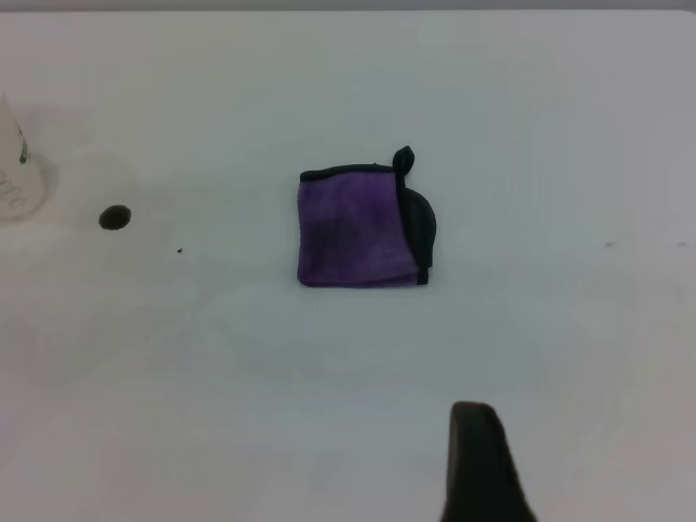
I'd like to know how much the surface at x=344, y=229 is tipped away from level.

6°

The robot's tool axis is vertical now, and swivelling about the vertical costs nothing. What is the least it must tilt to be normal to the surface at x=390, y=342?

0°

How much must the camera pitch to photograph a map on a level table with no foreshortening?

33°

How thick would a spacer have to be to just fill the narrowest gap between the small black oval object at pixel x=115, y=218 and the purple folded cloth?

6.1 inches

